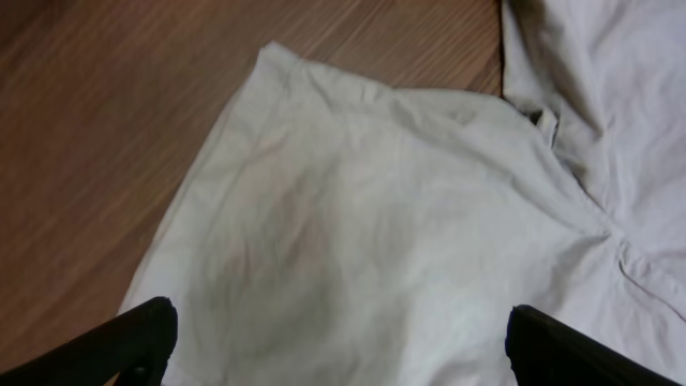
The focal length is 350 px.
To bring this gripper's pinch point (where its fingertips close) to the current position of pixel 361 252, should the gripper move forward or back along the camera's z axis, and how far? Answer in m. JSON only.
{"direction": "forward", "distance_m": 0.178}

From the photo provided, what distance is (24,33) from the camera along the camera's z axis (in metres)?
0.259

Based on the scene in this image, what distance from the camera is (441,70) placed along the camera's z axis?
0.280 meters

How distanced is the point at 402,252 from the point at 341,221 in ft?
0.178

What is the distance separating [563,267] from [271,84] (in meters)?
0.278

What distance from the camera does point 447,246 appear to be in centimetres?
27.8

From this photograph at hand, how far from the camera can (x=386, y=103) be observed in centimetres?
27.7

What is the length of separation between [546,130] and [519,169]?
40mm

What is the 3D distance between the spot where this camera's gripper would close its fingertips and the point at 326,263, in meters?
0.178

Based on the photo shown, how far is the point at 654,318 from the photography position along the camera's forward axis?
0.287 metres

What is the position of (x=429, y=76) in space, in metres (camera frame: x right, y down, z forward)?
(0.068, -0.095, 0.279)

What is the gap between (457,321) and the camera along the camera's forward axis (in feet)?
0.910

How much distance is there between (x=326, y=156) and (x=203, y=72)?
0.115m

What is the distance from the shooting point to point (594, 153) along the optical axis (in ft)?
0.940

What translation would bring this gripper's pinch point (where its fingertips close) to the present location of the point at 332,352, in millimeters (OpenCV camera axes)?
(-8, 90, 176)

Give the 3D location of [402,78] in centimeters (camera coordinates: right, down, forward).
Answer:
(4.6, -9.2, 27.8)

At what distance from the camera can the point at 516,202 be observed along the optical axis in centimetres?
28.2

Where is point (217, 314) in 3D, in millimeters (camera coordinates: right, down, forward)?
(-98, 92, 266)

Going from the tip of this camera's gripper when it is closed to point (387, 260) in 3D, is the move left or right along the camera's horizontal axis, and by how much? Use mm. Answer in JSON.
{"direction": "right", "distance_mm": 35}

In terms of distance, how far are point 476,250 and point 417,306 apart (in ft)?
0.213

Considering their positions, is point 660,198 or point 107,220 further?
point 660,198

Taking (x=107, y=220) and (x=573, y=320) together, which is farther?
(x=573, y=320)

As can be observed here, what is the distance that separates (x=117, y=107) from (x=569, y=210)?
0.368m

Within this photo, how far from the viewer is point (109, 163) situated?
0.863 ft
